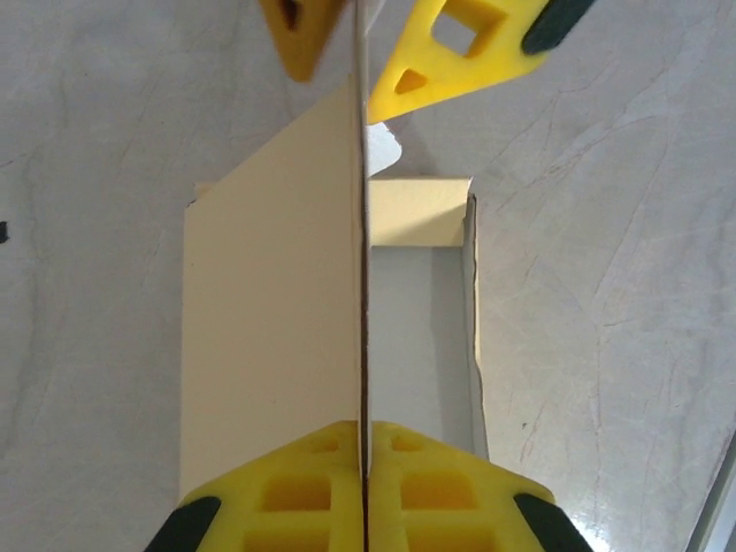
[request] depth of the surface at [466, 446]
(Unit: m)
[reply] Roughly 0.243 m from the viewpoint.
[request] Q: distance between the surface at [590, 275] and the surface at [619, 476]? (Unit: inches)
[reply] About 4.2 in.
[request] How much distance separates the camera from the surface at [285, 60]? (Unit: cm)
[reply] Depth: 9.2 cm.
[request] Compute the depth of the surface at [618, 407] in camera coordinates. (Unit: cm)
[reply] 24.1 cm, roughly.
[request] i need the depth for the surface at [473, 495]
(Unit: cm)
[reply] Roughly 6.6 cm from the viewpoint.
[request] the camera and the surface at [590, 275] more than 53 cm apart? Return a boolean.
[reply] false
